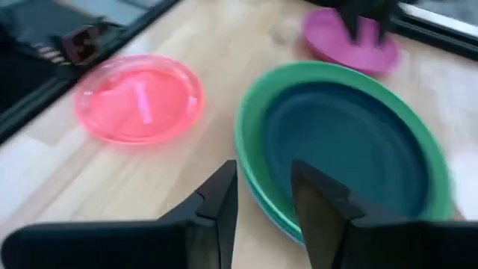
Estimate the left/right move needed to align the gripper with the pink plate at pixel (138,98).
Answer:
14.4cm left
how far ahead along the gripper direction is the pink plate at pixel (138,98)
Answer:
~22.1cm
